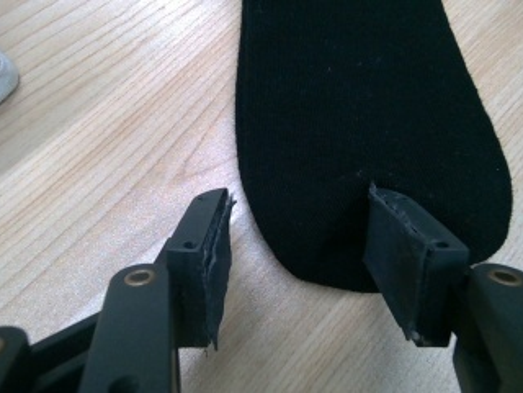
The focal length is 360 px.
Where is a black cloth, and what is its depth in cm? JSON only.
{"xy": [362, 112], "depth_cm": 11.6}
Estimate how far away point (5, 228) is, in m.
0.116
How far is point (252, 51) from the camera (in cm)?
13.8
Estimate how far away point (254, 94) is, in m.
0.131
